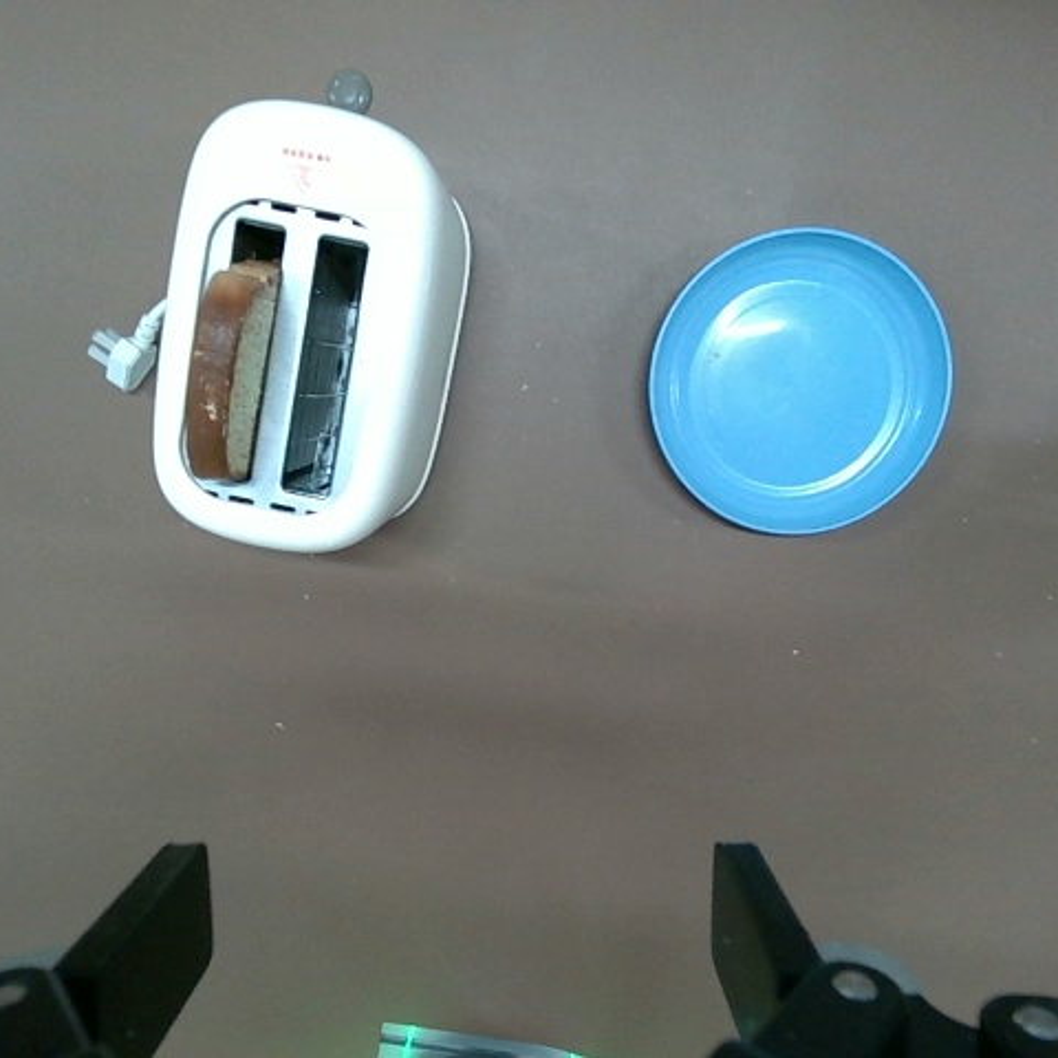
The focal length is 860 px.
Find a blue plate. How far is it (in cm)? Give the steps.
Pixel: (803, 353)
Edge pixels: (800, 230), (800, 532)
Size in pixels = 532 - 230 = 302 px
True size ≈ 19.6 cm
Distance from the camera = focal length * true size / size in pixels = 860 * 19.6 / 302 = 55.8 cm
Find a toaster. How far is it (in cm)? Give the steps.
Pixel: (314, 188)
Edge pixels: (273, 548), (346, 111)
Size in pixels = sqrt((346 - 273)^2 + (548 - 111)^2) = 443 px
True size ≈ 21.6 cm
Distance from the camera = focal length * true size / size in pixels = 860 * 21.6 / 443 = 41.9 cm
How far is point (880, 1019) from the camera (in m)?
0.098
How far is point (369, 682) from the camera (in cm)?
62.2
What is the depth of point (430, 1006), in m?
0.668
